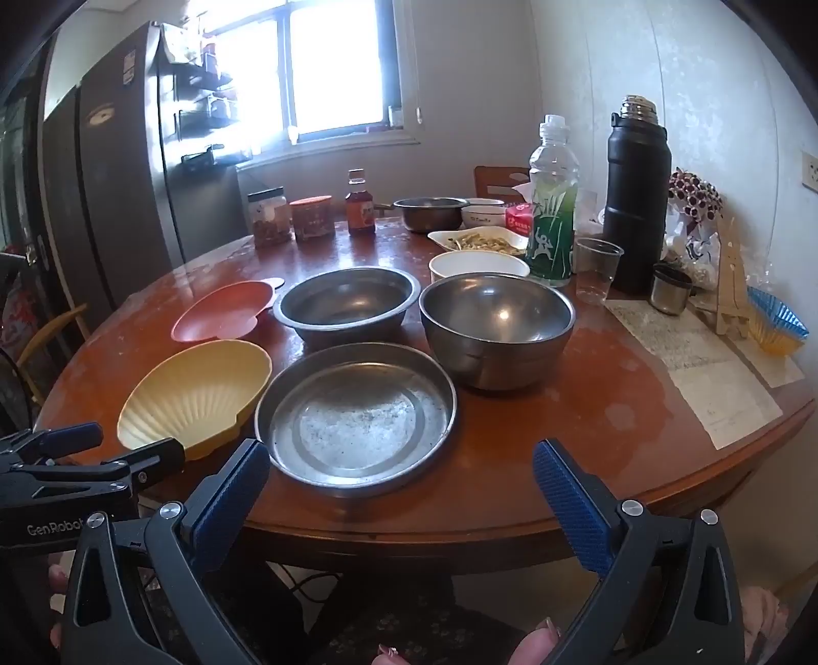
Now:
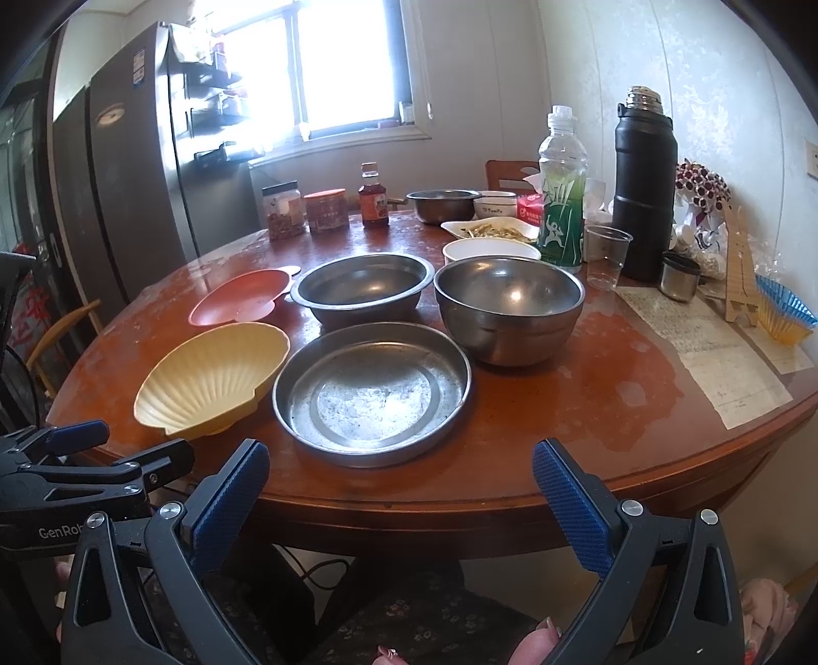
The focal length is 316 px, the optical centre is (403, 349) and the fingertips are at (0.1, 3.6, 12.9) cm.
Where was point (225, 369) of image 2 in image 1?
[207, 390]
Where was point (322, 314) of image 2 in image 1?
[305, 334]
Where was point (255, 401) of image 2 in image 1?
[237, 427]
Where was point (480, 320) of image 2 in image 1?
[466, 346]
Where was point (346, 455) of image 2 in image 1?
[330, 484]
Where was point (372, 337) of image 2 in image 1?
[356, 358]
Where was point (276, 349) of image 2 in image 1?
[259, 370]
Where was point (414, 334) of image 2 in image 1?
[399, 355]
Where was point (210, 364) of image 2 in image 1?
[192, 384]
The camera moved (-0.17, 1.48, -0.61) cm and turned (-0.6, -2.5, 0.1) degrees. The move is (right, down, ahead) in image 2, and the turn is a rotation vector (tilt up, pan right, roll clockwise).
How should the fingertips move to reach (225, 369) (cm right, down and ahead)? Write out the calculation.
Same point in image 1: (207, 390)
Lens distortion: too large to triangulate
Depth ≈ 25.9 cm
Right of the camera ≈ -16.6 cm
Down from the camera ≈ 1.8 cm
From the fingertips = (right, down, depth) − fingertips = (-16.6, 1.8, 25.9) − (0.1, 3.6, 12.9) = (-16.7, -1.8, 13.0) cm
Is that point where the fingertips would close? no
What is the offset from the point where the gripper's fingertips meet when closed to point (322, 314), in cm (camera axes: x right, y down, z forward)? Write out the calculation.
Same point in image 1: (305, 334)
Lens distortion: small
With the camera's turn undone = (305, 334) rotated by (0.6, 2.5, -0.1) degrees = (320, 331)
Parallax in y = 331 − 314 = 17 px
Pixels from centre = 331 − 349 = -18 px
Depth = (focal length × move down − pixels from centre × move ahead) / parallax = (316 × 1.48 − (-18) × (-0.61)) / 17 = (467.68 − 10.98) / 17 = 456.7 / 17 = 26.9 cm
Right of the camera ≈ -7.1 cm
Down from the camera ≈ -3.1 cm
From the fingertips = (right, down, depth) − fingertips = (-7.1, -3.1, 26.9) − (0.1, 3.6, 12.9) = (-7.2, -6.7, 14.0) cm
Is that point where the fingertips would close? no
